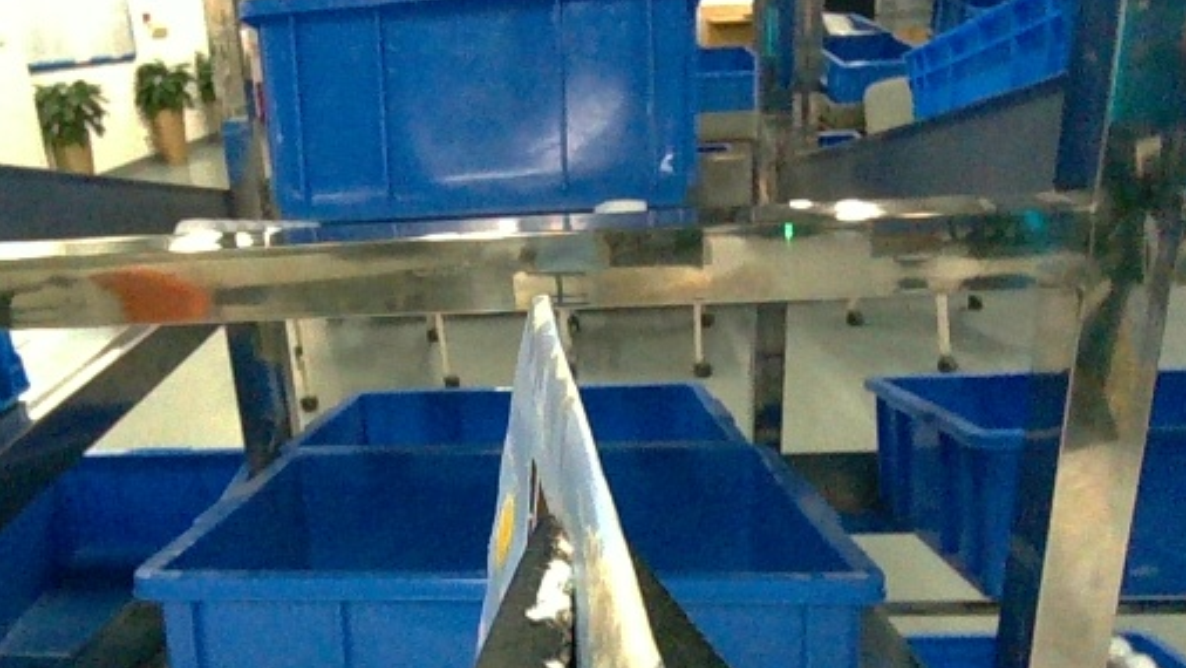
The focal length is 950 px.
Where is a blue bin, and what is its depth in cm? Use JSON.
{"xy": [479, 94], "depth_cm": 71.5}
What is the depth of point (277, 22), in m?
0.719
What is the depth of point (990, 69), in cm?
88.7
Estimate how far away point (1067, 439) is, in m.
0.438
